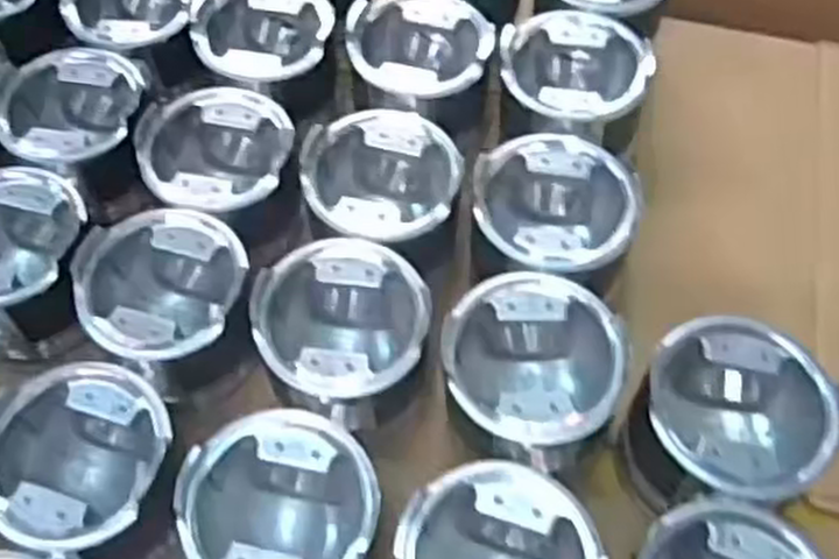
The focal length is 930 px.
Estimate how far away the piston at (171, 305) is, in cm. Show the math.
Opposite edges: (168, 208), (168, 401)
Real size ≈ 11.9 cm
Size in the image = 401 − 208 = 193 px
Depth = focal length × real size / size in the image = 930 × 11.9 / 193 = 57.3 cm
